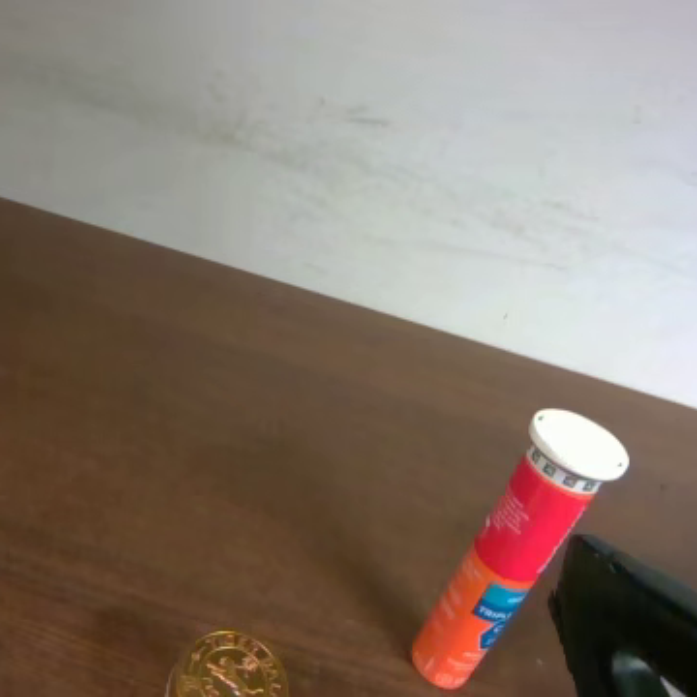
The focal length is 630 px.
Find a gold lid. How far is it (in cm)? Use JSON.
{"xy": [229, 666], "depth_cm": 26.1}
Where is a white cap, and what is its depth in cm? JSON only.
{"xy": [574, 442], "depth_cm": 21.4}
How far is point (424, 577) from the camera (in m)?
0.334
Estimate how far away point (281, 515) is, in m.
0.351
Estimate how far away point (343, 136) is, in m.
0.560
